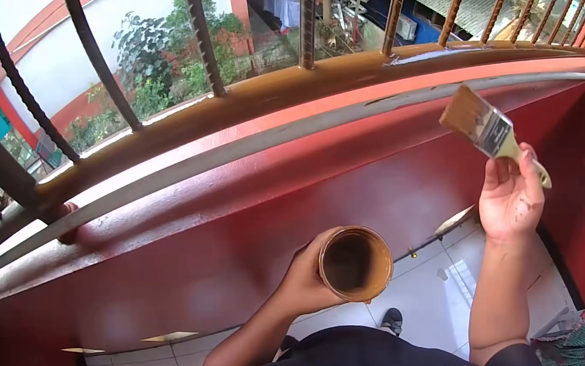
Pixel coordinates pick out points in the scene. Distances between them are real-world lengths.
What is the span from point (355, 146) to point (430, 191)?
1.420 metres

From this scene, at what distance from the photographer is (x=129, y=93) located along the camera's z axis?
478.5 centimetres

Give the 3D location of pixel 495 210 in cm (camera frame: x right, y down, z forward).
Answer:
(24.9, 3.7, 25.5)

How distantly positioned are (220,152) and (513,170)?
0.365m

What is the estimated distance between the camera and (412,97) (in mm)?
320

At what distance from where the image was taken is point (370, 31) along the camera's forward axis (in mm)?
5656

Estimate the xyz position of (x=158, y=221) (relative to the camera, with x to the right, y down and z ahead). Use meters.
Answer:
(-0.167, 0.047, 0.294)

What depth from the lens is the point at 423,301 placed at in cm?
126.3

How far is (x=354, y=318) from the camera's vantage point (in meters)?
1.257

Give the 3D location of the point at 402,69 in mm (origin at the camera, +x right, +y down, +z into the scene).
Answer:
(128, -137, 274)

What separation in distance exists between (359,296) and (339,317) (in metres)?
1.194

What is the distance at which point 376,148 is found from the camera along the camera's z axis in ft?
1.035

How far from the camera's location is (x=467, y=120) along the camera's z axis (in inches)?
8.42

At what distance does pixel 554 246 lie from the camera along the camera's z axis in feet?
3.344

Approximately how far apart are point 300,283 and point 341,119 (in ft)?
0.680

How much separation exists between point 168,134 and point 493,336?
0.500 m

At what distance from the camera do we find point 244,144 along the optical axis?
292 millimetres
